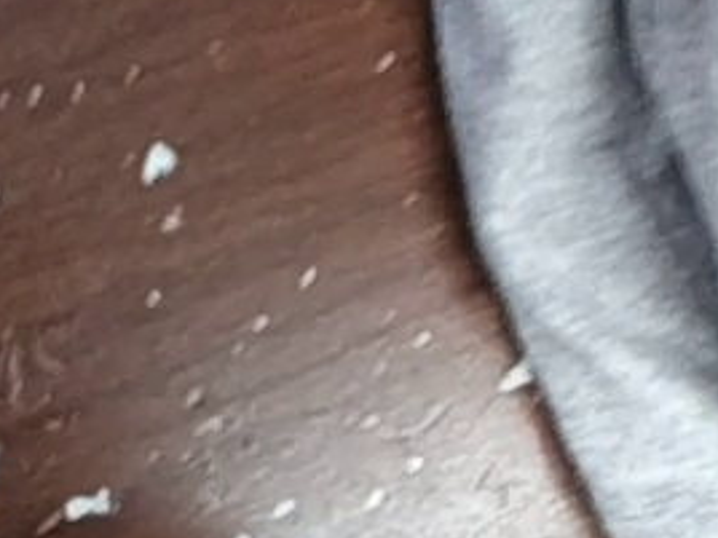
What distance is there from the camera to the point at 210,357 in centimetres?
12.7

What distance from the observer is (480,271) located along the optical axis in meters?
0.142

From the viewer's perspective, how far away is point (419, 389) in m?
0.137

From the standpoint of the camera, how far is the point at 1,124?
119 mm

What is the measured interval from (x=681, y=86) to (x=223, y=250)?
0.230 ft

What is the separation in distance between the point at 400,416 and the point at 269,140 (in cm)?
4.6

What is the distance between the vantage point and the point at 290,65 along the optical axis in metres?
0.134

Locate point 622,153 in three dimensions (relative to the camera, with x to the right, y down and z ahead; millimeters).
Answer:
(40, -17, 131)

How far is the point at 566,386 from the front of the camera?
13.9 centimetres

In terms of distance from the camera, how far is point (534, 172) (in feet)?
0.432

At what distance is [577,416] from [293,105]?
6.6 cm

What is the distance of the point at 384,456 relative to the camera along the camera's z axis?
13.4cm

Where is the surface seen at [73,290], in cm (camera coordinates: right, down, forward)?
(-4.0, 0.3, 12.1)
